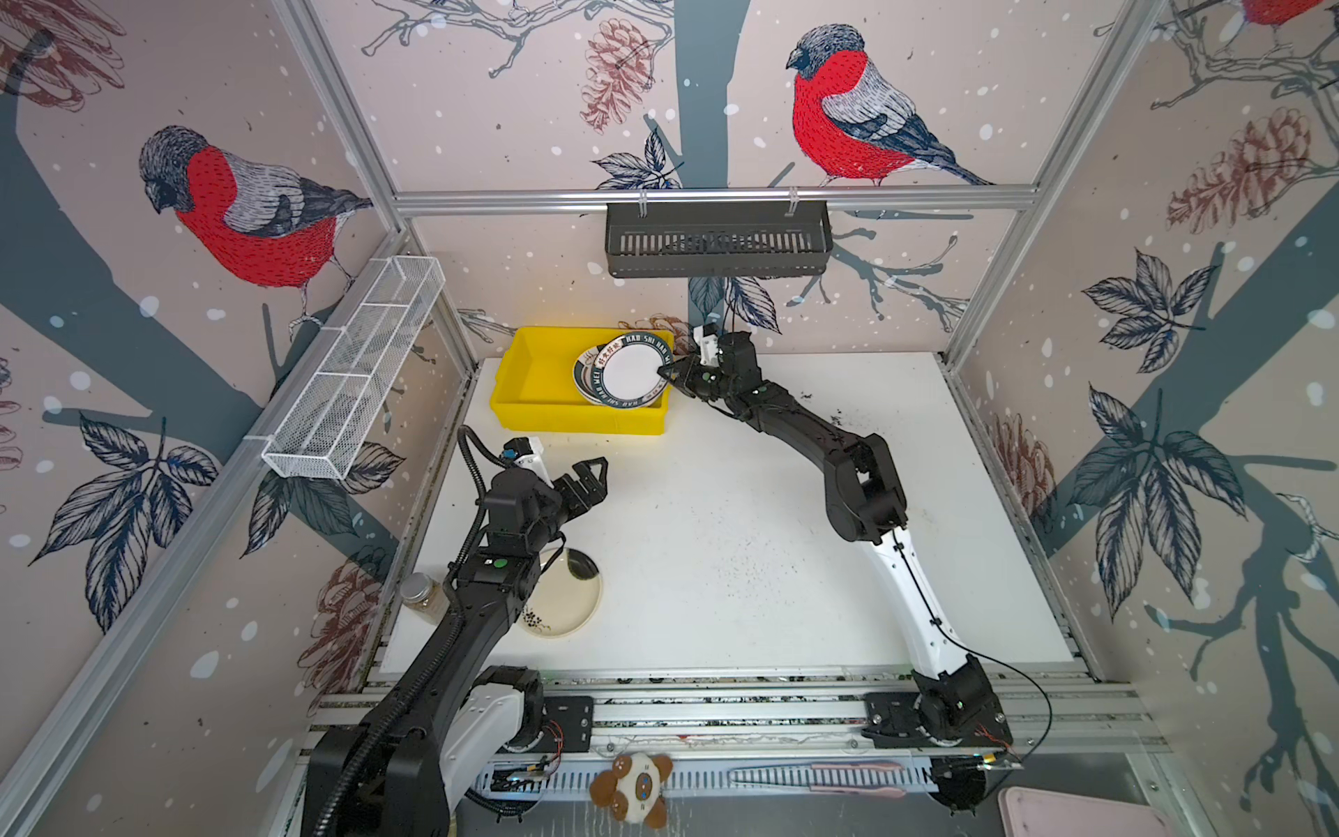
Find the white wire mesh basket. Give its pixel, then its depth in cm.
(321, 432), 71.7 cm
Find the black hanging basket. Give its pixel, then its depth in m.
(644, 238), 0.972 m
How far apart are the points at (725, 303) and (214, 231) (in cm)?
88.2
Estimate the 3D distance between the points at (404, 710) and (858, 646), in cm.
67.4
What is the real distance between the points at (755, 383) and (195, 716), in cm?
85.6
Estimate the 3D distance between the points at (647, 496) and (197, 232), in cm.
75.5
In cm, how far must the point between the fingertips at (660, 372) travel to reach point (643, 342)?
9.6
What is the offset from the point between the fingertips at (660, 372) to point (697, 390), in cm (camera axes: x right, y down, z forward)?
7.4, 4.0, -6.8
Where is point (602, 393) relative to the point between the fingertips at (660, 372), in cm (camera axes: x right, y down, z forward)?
-12.1, 4.2, 1.8
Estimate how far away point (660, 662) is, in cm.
80.6
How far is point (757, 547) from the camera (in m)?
0.935
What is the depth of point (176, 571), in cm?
52.8
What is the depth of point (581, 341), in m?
1.207
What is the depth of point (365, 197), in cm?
91.8
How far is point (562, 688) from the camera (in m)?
0.807
